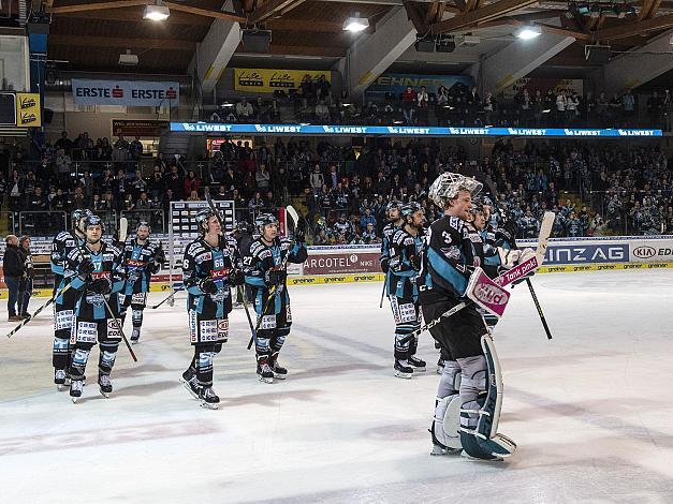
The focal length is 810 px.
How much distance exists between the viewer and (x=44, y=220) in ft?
64.9

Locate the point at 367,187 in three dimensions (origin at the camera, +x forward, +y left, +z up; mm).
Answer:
(24566, -939, 1960)

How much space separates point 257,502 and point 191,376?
2961mm

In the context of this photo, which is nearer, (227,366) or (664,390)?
(664,390)

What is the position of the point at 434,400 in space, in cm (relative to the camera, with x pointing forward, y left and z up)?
(701, -84, -128)

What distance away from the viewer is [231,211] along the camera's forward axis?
18.6 meters

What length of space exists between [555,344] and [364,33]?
62.3 ft

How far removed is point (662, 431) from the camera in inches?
226

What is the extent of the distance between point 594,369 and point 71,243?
208 inches

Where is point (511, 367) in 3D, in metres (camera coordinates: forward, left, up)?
(8.55, -1.84, -1.21)

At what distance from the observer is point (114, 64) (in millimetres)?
27257

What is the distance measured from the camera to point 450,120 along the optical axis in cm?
2614

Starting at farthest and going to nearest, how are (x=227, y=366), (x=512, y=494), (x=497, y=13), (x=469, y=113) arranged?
1. (x=469, y=113)
2. (x=497, y=13)
3. (x=227, y=366)
4. (x=512, y=494)

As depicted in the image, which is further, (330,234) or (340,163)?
(340,163)

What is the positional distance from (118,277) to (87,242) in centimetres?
64

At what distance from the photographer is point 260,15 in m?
18.6

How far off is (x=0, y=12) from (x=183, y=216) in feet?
21.5

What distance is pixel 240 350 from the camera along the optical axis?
10.3m

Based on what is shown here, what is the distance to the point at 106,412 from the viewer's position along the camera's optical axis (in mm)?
6923

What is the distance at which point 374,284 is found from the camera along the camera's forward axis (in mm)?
20128

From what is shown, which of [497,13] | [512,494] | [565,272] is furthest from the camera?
[565,272]

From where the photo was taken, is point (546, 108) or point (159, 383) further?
point (546, 108)

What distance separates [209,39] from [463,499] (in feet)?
74.1
